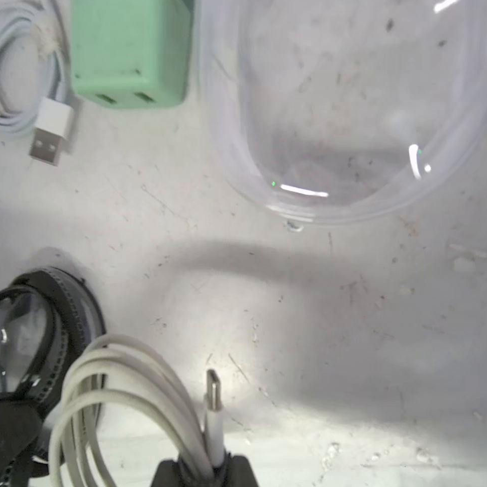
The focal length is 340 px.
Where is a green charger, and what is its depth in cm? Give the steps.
Position in the image: (131, 25)
Edge pixels: (70, 49), (189, 49)
Size in pixels = 189 − 70 = 119 px
True size ≈ 4.5 cm
Distance = focal length × true size ÷ size in pixels = 340 × 4.5 ÷ 119 = 12.9 cm
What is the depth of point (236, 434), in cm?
14.8
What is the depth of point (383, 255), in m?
0.119
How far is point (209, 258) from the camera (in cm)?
14.4
